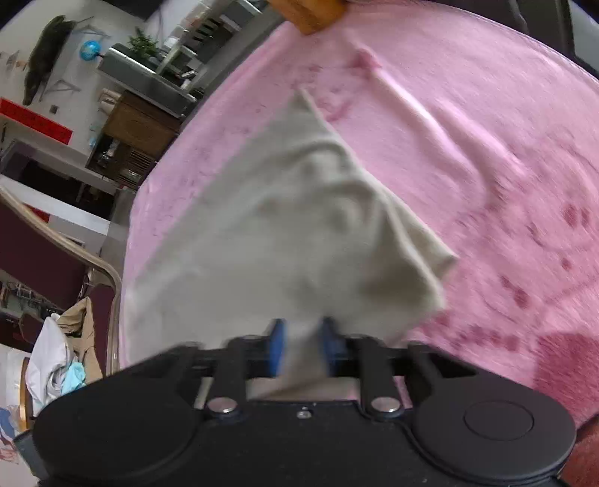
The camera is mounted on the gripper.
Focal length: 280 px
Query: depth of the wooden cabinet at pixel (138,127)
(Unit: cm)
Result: I'd say 178.7 cm.
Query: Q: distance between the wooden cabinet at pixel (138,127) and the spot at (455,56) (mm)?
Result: Around 2378 mm, point to point.
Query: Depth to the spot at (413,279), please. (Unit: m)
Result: Somewhere near 0.139 m.
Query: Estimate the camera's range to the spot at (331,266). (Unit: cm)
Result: Roughly 17.5 cm from the viewpoint.
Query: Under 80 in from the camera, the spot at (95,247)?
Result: no
